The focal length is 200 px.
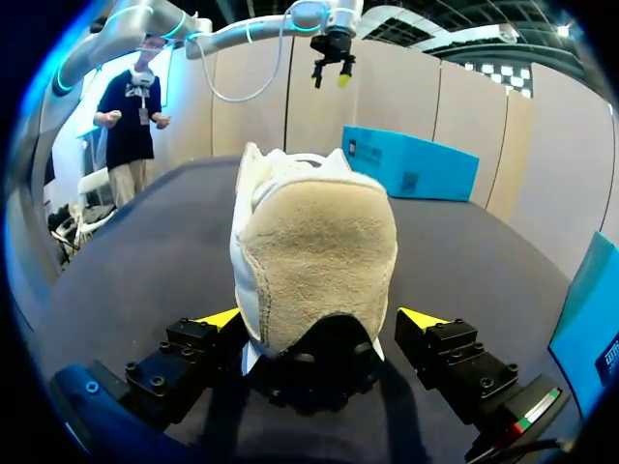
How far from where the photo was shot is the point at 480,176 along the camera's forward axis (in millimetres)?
1623

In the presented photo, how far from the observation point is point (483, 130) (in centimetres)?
137.1

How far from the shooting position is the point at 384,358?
0.12 metres

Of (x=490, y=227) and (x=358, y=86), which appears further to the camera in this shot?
(x=358, y=86)

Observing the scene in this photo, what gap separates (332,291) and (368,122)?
1950 millimetres

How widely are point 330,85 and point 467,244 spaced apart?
1706 mm

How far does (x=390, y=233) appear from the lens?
0.07 meters

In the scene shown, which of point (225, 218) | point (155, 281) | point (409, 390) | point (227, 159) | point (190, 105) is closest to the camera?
point (409, 390)

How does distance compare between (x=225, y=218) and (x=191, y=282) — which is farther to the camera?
(x=225, y=218)

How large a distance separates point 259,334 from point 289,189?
0.183 feet

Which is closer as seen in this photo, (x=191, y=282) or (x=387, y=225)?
(x=387, y=225)

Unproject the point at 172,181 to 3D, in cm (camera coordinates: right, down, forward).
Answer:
(-43.4, -16.3, 45.5)

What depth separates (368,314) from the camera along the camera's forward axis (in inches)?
2.74

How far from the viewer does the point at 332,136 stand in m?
1.63

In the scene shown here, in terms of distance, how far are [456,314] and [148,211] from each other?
0.51m

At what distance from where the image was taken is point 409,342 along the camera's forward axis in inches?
3.40

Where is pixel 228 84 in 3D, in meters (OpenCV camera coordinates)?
(-0.833, -1.356, 1.279)

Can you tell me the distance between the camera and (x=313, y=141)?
1601mm

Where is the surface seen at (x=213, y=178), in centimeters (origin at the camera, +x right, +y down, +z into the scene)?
(-28.8, -15.6, 46.4)

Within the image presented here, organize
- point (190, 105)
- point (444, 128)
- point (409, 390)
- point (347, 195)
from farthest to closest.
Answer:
point (444, 128), point (190, 105), point (409, 390), point (347, 195)

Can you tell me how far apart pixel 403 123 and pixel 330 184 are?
2.03 metres

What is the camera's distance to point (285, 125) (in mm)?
1462

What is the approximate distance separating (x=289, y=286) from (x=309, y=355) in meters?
0.03
